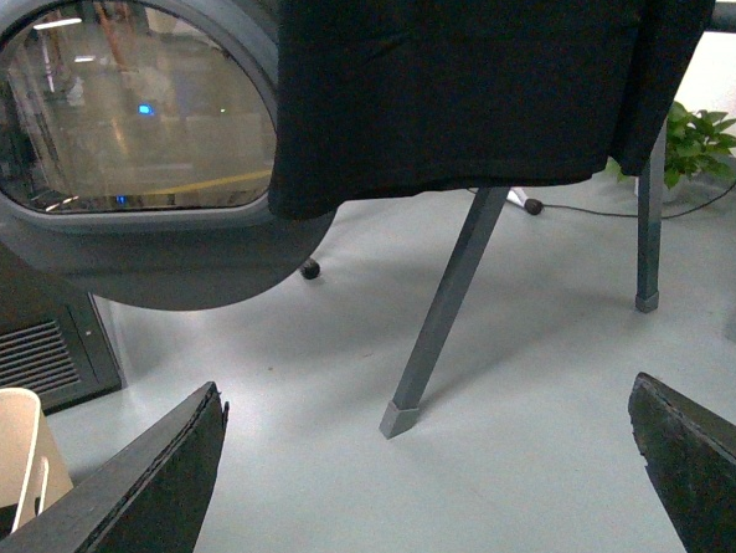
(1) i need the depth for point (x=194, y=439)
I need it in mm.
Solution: Point (x=194, y=439) sits about 84 mm away.
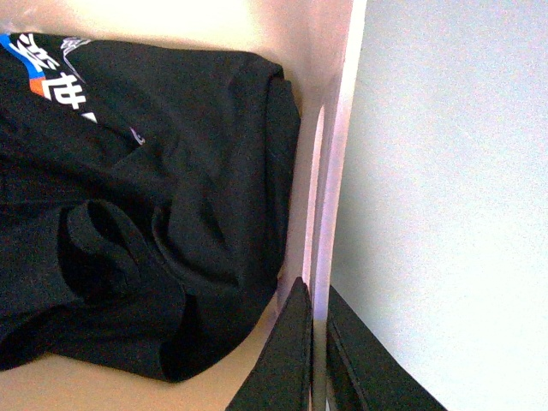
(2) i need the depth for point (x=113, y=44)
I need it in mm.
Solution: Point (x=113, y=44) sits about 242 mm away.
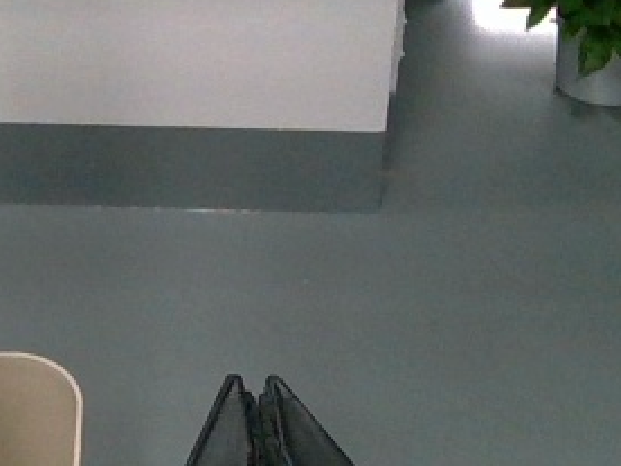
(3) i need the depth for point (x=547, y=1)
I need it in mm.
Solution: Point (x=547, y=1) sits about 1347 mm away.
